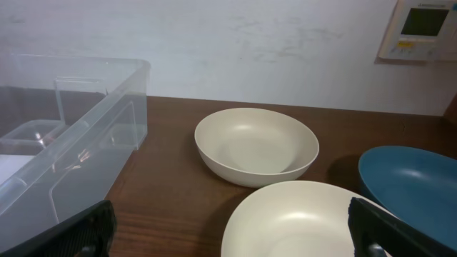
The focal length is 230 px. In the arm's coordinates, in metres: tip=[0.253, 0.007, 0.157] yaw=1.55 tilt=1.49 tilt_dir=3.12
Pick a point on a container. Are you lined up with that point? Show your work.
Container: at (46, 160)
Going straight down, the gripper lands: below the picture
Gap right in the picture ≈ -0.149 m
Gap up in the picture ≈ 0.086 m
Picture right, in the arm's axes = (cos(yaw), sin(yaw)) = (cos(1.55), sin(1.55)) = (0.021, 1.000)
Picture up, in the arm's axes = (-sin(yaw), cos(yaw)) = (-1.000, 0.021)
Move = gap right × picture right + gap up × picture up = -0.149 × (0.021, 1.000) + 0.086 × (-1.000, 0.021) = (-0.089, -0.147) m
Target = tip + move = (0.253, 0.007) + (-0.089, -0.147) = (0.164, -0.140) m
Distance to move = √((-0.089)² + (-0.147)²) = 0.172 m
Lined up (within 0.02 m)? 0.172 ≥ 0.02, so no
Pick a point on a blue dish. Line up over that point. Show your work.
Blue dish: at (408, 175)
Going straight down, the gripper lands: below the picture
Gap right in the picture ≈ 0.304 m
Gap up in the picture ≈ 0.228 m
Picture right, in the arm's axes = (cos(yaw), sin(yaw)) = (cos(1.55), sin(1.55)) = (0.021, 1.000)
Picture up, in the arm's axes = (-sin(yaw), cos(yaw)) = (-1.000, 0.021)
Move = gap right × picture right + gap up × picture up = 0.304 × (0.021, 1.000) + 0.228 × (-1.000, 0.021) = (-0.222, 0.309) m
Target = tip + move = (0.253, 0.007) + (-0.222, 0.309) = (0.031, 0.316) m
Distance to move = √((-0.222)² + 0.309²) = 0.380 m
Lined up already (within 0.02 m)? 0.380 ≥ 0.02, so no
